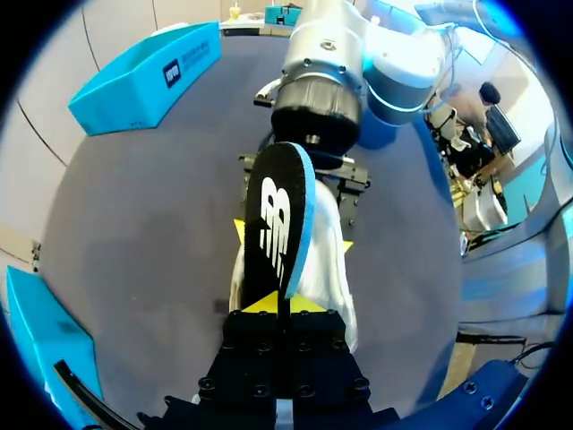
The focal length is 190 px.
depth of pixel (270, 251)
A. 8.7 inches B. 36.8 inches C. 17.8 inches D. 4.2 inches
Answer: D
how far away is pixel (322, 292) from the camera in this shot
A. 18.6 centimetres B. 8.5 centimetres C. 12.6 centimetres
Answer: C
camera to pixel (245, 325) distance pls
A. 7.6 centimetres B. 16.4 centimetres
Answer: A
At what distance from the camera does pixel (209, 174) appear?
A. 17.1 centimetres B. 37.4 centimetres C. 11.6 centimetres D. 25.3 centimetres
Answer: D
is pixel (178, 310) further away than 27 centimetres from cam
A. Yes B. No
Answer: B
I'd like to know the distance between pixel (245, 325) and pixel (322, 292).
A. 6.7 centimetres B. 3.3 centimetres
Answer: A
